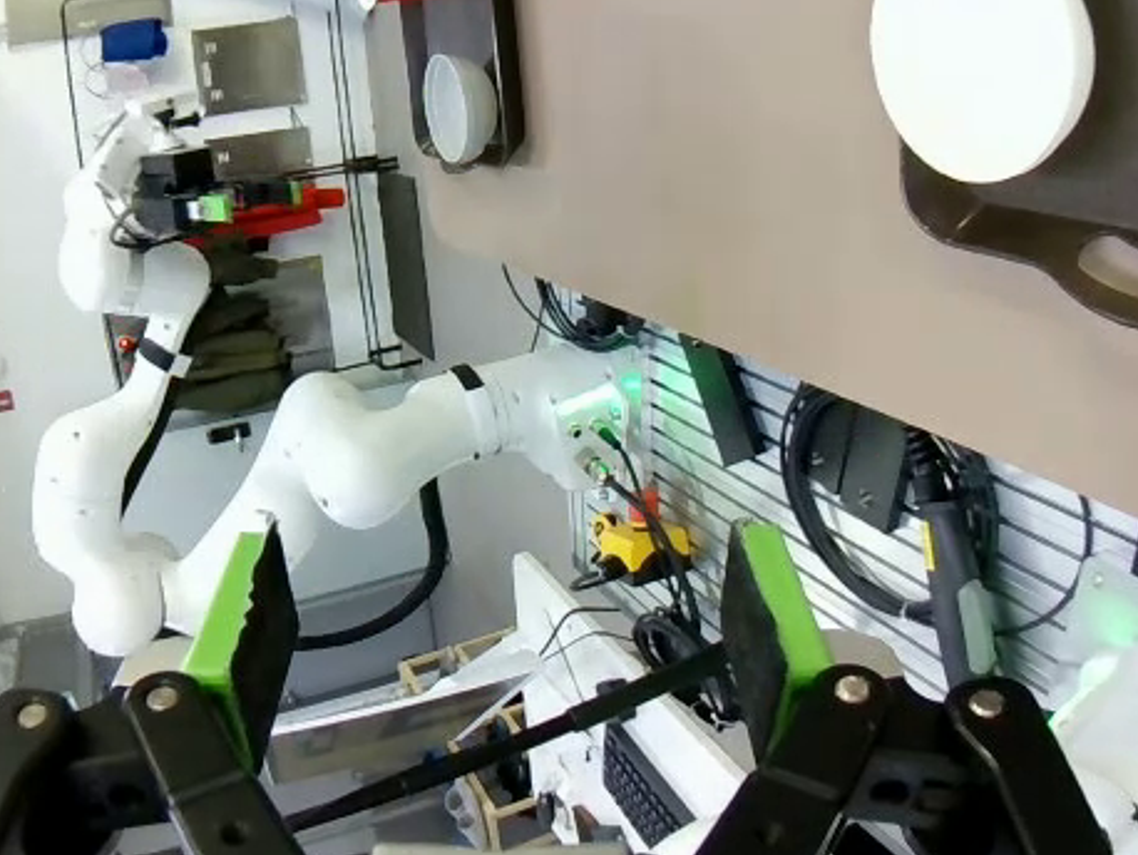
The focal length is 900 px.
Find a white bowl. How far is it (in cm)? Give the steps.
Location: (458, 93)
Opposite edges: (460, 58), (460, 162)
Span in pixels = 162 - 58 = 104 px
True span: about 10.7 cm
Distance from the camera = focal length * true span / span in pixels = 900 * 10.7 / 104 = 92.6 cm
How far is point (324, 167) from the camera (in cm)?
426.2
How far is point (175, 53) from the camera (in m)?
3.95
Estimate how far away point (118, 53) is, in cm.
384.1
